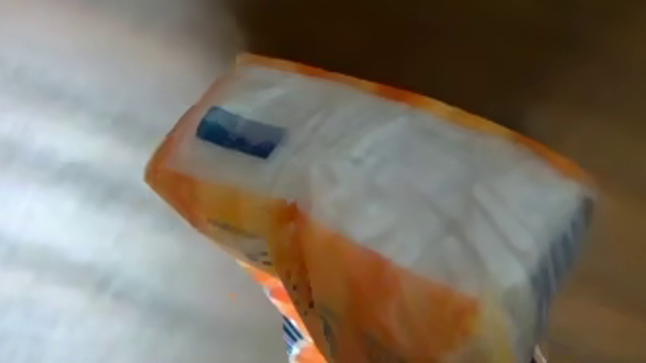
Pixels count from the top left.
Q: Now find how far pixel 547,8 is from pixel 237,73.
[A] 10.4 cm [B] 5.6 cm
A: [B] 5.6 cm
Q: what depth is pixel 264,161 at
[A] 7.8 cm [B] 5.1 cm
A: [A] 7.8 cm
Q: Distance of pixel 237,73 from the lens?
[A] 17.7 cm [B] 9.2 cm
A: [B] 9.2 cm
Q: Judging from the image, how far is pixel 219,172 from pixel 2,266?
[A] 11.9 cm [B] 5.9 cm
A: [B] 5.9 cm
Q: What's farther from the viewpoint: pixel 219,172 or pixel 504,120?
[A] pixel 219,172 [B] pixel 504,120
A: [B] pixel 504,120
